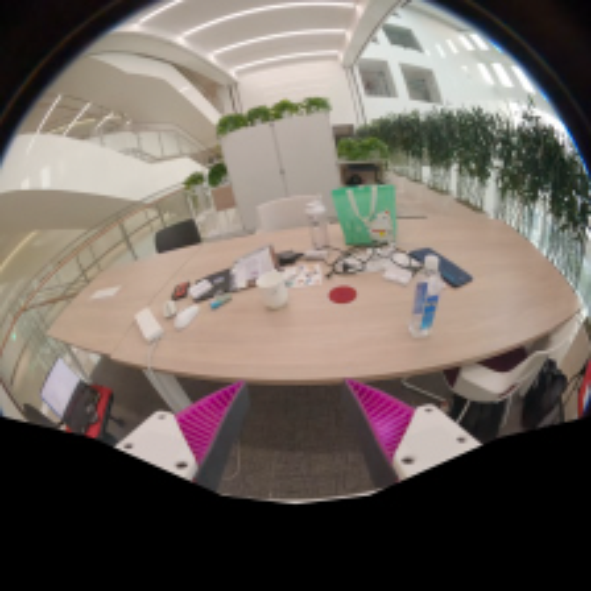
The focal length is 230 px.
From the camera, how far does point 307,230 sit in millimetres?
1277

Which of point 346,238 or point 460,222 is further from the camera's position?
point 460,222

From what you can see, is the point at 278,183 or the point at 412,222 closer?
the point at 412,222

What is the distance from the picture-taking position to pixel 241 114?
2390 millimetres

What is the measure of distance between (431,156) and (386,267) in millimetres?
3436

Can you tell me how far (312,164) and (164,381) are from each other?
295.6 cm

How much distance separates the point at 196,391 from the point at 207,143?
20.884 feet

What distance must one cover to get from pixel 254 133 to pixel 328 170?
1.14m

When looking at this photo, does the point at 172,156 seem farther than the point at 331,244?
Yes

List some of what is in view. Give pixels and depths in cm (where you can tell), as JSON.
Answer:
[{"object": "wooden worktop", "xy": [317, 339], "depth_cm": 59.5}, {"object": "clear water bottle", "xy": [426, 299]}, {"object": "green upright container", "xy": [375, 212], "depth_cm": 88.5}]

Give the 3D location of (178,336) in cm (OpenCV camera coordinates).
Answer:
(-40.0, 14.2, 69.5)

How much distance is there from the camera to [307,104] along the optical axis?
7.523 feet

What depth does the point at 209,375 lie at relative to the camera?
549 mm

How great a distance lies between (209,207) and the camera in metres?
3.41

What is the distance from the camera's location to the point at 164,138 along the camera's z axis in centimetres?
383.4

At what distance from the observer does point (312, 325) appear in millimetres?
639

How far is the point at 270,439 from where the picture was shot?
1.28 m

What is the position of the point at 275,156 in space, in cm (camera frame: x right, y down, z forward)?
(-28.6, -184.8, 270.5)
